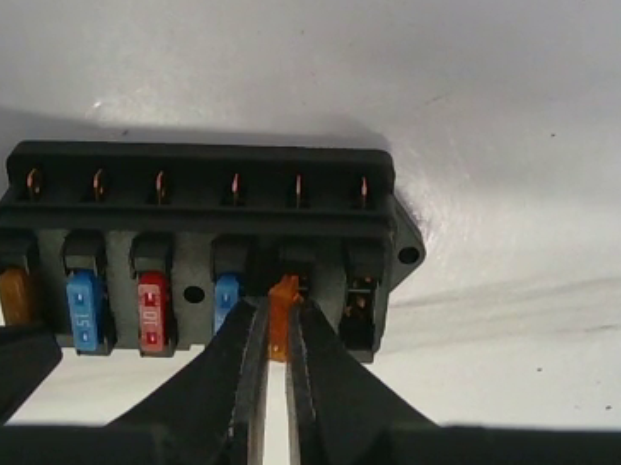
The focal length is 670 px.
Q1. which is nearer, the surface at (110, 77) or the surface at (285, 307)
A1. The surface at (285, 307), it seems.

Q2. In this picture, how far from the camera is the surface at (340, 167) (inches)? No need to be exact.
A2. Around 6 in.

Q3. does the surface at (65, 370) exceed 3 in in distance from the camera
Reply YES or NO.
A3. YES

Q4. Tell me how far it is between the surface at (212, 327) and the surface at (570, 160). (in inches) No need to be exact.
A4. About 4 in.

